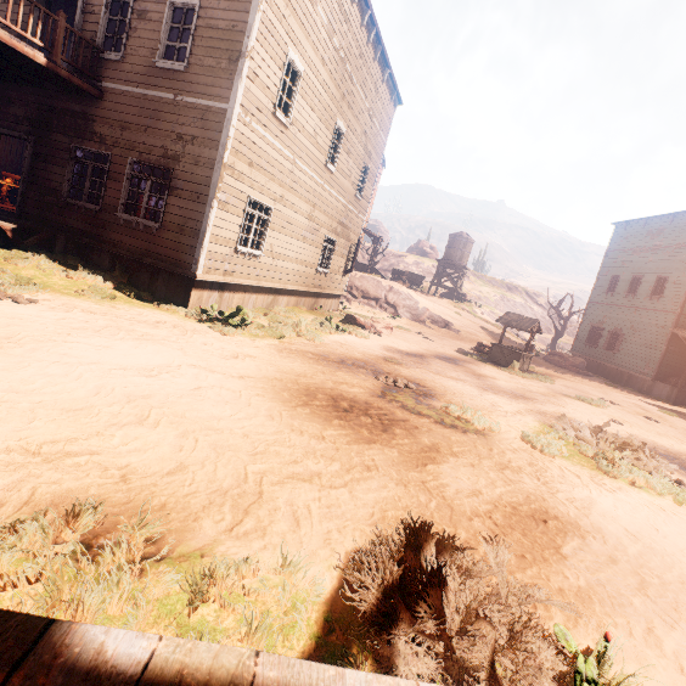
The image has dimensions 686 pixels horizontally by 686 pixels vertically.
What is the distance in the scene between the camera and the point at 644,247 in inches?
988

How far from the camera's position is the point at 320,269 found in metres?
16.6

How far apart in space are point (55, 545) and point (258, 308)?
10922 mm

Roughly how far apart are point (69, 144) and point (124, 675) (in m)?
13.4

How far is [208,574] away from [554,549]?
3280 millimetres

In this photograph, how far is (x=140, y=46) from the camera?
9631 mm

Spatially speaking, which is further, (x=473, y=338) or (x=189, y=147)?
(x=473, y=338)

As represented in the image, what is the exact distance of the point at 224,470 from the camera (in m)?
3.65

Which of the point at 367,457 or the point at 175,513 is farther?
the point at 367,457

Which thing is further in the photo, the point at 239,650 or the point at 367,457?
the point at 367,457

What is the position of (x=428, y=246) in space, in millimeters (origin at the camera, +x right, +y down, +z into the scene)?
(13945, -15716, 61762)

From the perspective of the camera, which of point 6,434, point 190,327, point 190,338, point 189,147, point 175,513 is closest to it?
point 175,513

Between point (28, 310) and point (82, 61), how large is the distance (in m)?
8.01

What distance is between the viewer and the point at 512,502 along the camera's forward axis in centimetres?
457

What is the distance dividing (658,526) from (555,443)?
1.99 m

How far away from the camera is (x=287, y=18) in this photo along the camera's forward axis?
964cm

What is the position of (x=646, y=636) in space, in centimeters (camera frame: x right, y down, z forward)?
(233, 224, 301)

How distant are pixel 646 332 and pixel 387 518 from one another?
2706 cm

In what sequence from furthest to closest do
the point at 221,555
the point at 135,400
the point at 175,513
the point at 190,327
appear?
the point at 190,327
the point at 135,400
the point at 175,513
the point at 221,555

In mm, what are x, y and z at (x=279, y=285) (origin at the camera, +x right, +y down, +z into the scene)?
(-2211, -2051, 13634)

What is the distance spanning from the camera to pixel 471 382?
11196 mm

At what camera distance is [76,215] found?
10715mm

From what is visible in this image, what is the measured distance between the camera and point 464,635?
2.13 metres
